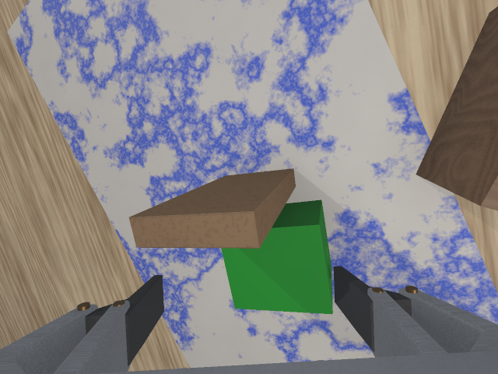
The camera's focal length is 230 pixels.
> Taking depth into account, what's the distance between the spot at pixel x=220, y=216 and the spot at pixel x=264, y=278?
~9.5 cm
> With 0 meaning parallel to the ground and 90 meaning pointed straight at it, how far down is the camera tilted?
~68°
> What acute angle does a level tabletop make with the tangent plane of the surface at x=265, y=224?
~90°
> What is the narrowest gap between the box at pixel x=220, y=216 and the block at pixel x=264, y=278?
~1.5 cm
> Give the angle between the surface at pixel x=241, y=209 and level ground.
~88°
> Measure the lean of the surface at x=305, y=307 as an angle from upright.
~90°
